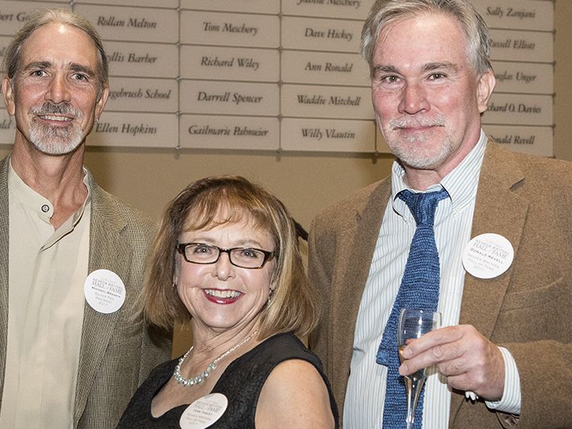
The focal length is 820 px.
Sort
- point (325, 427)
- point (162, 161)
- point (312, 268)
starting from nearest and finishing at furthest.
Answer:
point (325, 427)
point (312, 268)
point (162, 161)

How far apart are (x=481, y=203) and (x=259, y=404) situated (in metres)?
0.79

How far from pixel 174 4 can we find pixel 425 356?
4.25 m

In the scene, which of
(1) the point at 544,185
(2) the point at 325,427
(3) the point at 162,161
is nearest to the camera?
(2) the point at 325,427

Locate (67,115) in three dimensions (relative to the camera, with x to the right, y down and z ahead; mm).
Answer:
(-683, -310, 2541)

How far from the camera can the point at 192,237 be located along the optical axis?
7.10 ft

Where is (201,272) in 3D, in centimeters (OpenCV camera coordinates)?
(-22, 15, 213)

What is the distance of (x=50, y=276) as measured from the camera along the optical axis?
100 inches

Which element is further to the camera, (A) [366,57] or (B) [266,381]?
(A) [366,57]

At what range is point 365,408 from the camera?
2200mm

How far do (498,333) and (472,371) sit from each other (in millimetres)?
278

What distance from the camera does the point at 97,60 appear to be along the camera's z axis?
8.80 ft

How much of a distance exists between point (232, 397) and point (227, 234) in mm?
428

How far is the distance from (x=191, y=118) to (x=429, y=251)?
361cm

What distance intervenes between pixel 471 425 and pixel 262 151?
12.8 ft

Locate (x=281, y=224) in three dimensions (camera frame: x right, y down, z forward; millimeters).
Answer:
(-12, 27, 2181)

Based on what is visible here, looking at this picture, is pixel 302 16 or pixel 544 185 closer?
pixel 544 185

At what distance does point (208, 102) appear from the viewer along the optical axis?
5603 millimetres

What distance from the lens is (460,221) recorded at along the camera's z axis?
2.23 meters

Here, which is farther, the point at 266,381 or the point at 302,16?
the point at 302,16

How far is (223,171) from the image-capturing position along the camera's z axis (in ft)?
18.7

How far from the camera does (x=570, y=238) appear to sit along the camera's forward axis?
82.3 inches

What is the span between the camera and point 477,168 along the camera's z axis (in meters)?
2.27
